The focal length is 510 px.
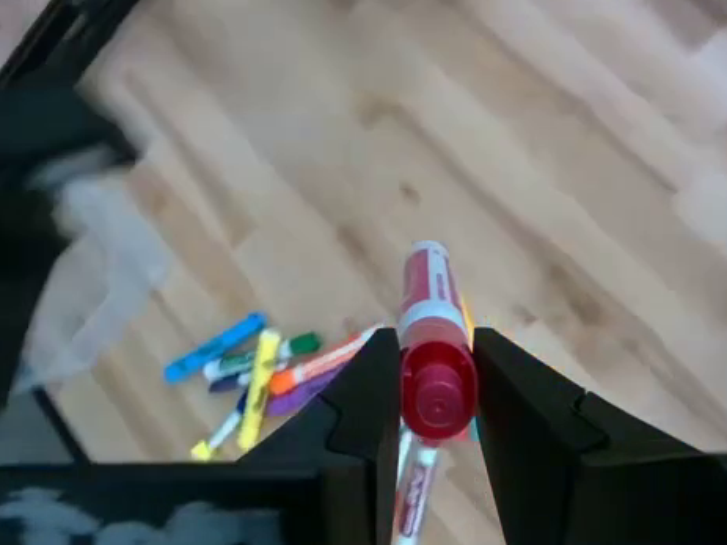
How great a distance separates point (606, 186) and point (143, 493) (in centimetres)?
41.8

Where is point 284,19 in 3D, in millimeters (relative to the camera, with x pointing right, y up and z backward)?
(-75, 245, -497)

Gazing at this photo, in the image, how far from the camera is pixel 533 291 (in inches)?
16.08

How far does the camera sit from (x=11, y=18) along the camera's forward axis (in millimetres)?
624

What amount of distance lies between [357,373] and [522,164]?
0.372m

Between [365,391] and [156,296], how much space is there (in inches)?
20.22

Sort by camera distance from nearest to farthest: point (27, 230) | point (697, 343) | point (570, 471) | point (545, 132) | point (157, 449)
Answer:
point (570, 471) < point (27, 230) < point (697, 343) < point (545, 132) < point (157, 449)

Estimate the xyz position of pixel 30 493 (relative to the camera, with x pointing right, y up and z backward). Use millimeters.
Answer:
(-23, -15, -37)

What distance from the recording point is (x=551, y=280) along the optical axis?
1.322ft

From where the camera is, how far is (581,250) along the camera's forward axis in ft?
1.298

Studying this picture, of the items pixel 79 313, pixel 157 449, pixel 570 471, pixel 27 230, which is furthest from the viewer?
pixel 79 313

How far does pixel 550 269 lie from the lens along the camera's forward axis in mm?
404

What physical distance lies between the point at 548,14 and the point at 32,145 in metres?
0.386

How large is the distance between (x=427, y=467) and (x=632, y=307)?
8.25 inches

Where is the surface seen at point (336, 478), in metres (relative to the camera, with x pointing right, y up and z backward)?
(-0.002, -0.017, -0.042)

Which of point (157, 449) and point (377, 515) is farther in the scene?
point (157, 449)

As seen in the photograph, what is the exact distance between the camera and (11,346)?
0.663 ft

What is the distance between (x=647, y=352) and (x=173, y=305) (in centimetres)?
44.0

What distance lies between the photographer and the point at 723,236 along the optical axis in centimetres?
36.0

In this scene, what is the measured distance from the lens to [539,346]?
0.406 m

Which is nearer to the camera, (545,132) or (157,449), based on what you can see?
(545,132)

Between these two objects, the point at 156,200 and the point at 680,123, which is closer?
the point at 680,123

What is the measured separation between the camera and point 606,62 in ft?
1.284
